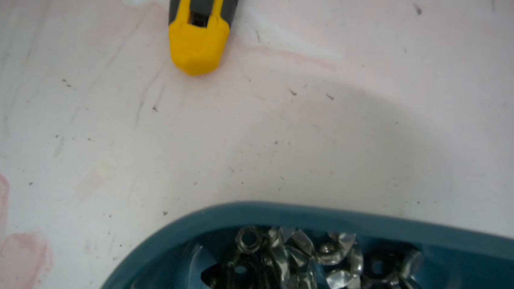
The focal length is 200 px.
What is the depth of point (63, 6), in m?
0.119
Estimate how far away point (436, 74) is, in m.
0.123
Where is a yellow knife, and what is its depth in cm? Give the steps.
Pixel: (198, 35)
Opposite edges: (168, 32), (229, 32)
Apparent span = 229 - 168 = 61 px
Physical span ≈ 3.2 cm
Distance = focal length · physical span / apparent span = 200 · 3.2 / 61 = 10.5 cm
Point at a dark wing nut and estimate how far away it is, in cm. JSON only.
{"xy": [241, 277], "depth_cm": 10.7}
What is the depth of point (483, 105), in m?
0.123
